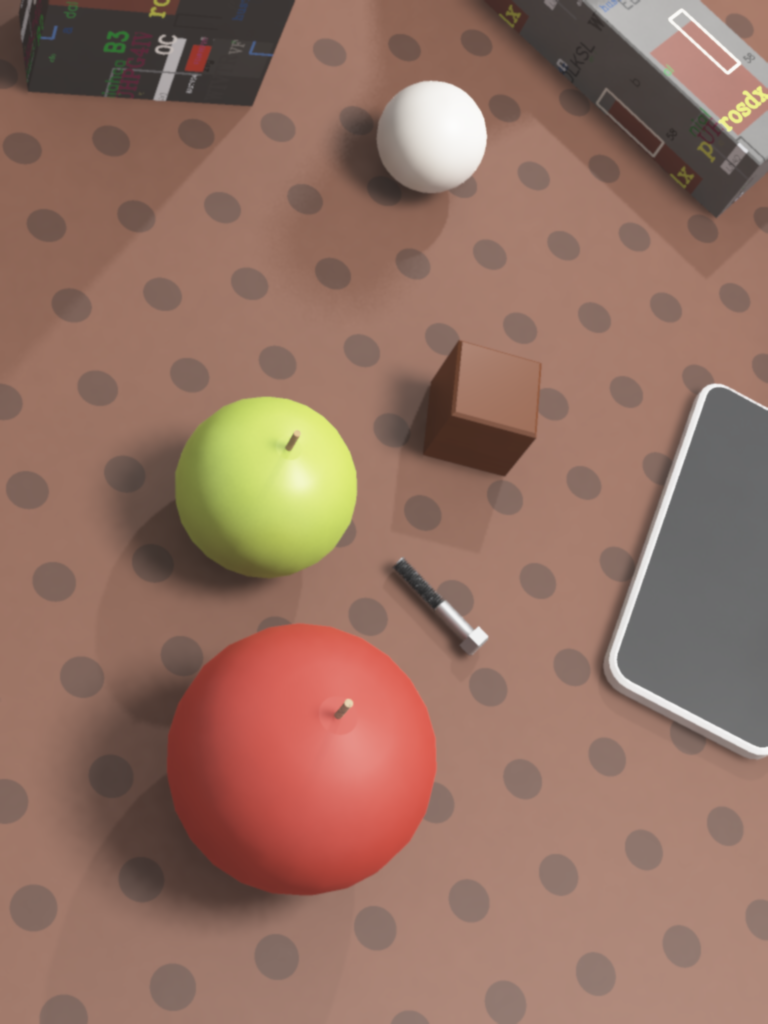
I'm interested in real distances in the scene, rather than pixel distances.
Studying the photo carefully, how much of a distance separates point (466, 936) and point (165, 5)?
0.343 m

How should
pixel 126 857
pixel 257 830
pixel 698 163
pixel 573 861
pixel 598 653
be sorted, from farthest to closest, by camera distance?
pixel 698 163 → pixel 598 653 → pixel 573 861 → pixel 126 857 → pixel 257 830

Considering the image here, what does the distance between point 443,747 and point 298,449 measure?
11.6 cm

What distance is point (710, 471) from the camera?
2.301 ft

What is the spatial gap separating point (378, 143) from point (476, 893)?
292 millimetres

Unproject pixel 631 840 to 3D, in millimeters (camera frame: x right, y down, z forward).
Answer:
(85, 113, 629)

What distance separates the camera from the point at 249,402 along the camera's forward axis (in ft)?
1.976

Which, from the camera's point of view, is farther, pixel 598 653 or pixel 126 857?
pixel 598 653

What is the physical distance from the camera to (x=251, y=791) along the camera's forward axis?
0.523m

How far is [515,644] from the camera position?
0.649 m

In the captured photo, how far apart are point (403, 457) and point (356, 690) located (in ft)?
0.500

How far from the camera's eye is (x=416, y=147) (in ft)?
2.281

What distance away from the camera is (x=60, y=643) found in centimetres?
59.4

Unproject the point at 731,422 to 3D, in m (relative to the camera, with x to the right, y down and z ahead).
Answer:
(0.136, -0.035, 0.716)

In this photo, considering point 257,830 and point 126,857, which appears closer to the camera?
point 257,830

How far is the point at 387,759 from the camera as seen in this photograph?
1.745ft

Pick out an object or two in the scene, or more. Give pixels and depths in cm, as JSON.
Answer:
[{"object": "bolt", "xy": [442, 608], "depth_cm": 63.7}]

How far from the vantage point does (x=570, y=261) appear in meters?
0.737
